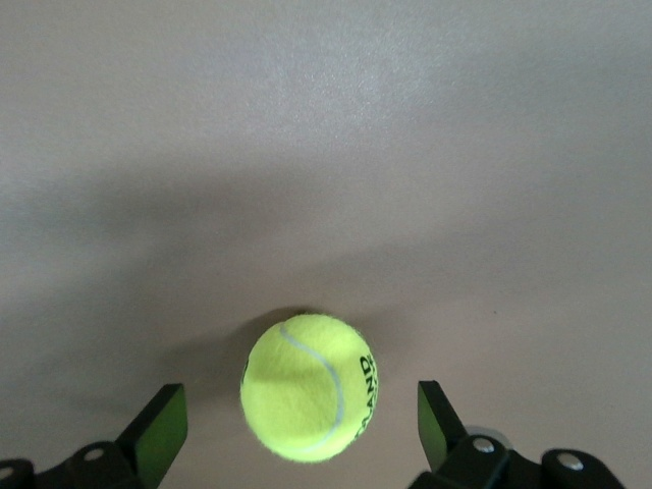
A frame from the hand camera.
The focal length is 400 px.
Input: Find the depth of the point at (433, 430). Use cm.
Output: 12.5 cm
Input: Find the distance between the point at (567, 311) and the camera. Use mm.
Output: 243 mm
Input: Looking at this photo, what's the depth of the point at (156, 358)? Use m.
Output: 0.210 m
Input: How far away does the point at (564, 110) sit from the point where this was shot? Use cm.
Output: 21.0 cm
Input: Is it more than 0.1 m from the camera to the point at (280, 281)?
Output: yes
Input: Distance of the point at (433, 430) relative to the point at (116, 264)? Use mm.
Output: 163 mm
